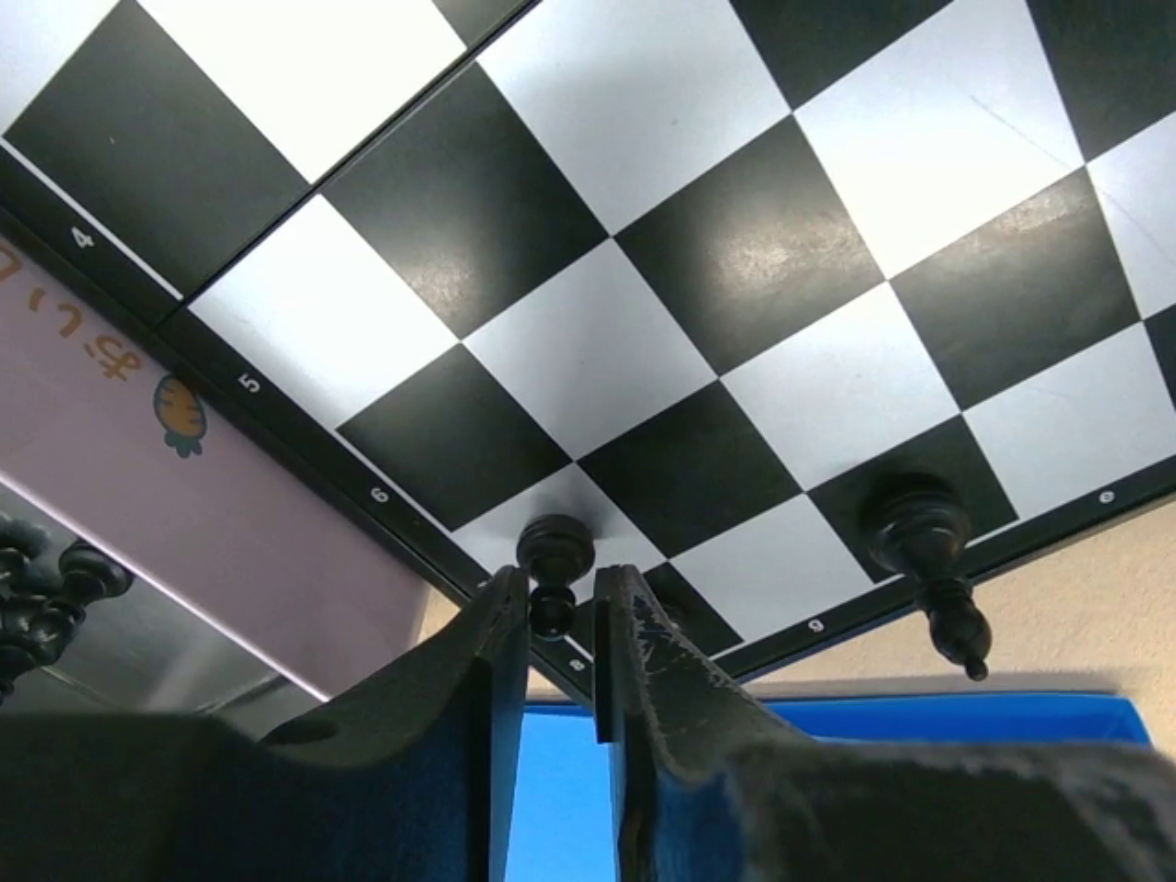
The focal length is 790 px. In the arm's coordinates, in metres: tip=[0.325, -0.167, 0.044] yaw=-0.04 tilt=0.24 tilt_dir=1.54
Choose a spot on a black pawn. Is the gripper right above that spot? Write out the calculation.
Black pawn: at (555, 552)
Where the gripper would land: (574, 567)
Error right in the picture ≈ -0.003 m
Error up in the picture ≈ 0.001 m
Picture right, in the arm's axes = (cos(yaw), sin(yaw)) = (cos(-0.04), sin(-0.04)) = (0.999, -0.040)
Picture up, in the arm's axes = (-sin(yaw), cos(yaw)) = (0.040, 0.999)
Move = error right · picture right + error up · picture up = -0.003 · (0.999, -0.040) + 0.001 · (0.040, 0.999) = (-0.003, 0.001) m
New position = tip + move = (0.325, -0.167) + (-0.003, 0.001) = (0.322, -0.166) m
Length of the move = √((-0.003)² + 0.001²) = 0.003 m
Lined up (within 0.02 m)? 0.003 < 0.02, so yes
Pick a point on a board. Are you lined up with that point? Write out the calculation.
Board: at (638, 265)
Where the gripper would land: (574, 567)
Error right in the picture ≈ 0.011 m
Error up in the picture ≈ 0.057 m
Picture right, in the arm's axes = (cos(yaw), sin(yaw)) = (cos(-0.04), sin(-0.04)) = (0.999, -0.040)
Picture up, in the arm's axes = (-sin(yaw), cos(yaw)) = (0.040, 0.999)
Move = error right · picture right + error up · picture up = 0.011 · (0.999, -0.040) + 0.057 · (0.040, 0.999) = (0.013, 0.057) m
New position = tip + move = (0.325, -0.167) + (0.013, 0.057) = (0.338, -0.110) m
Length of the move = √(0.013² + 0.057²) = 0.058 m
Lined up (within 0.02 m)? 0.058 ≥ 0.02, so no
